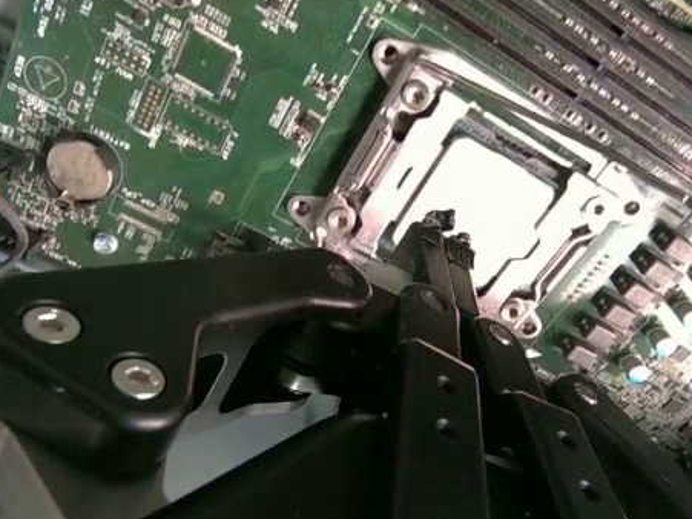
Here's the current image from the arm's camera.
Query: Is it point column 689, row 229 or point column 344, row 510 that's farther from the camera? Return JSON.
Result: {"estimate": "point column 689, row 229"}
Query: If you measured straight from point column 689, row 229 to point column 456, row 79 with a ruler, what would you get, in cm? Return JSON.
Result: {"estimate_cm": 9.7}
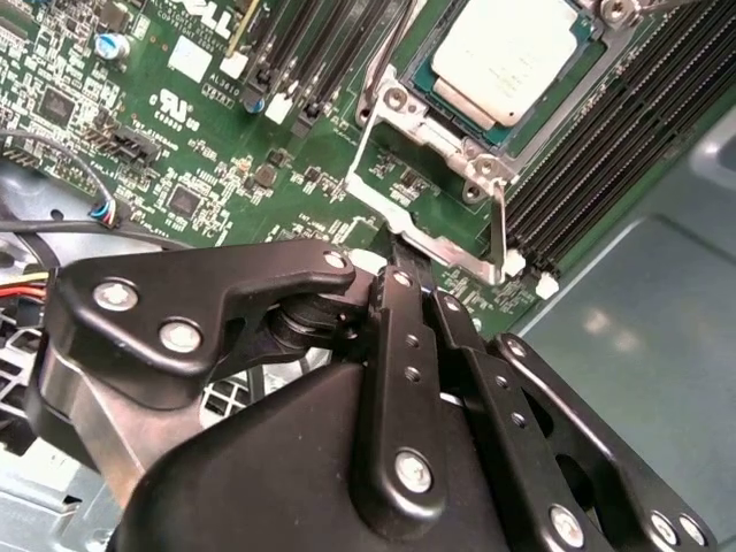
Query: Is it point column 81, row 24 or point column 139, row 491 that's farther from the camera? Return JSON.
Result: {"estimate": "point column 81, row 24"}
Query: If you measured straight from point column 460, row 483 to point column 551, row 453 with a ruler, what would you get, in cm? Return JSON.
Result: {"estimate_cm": 1.9}
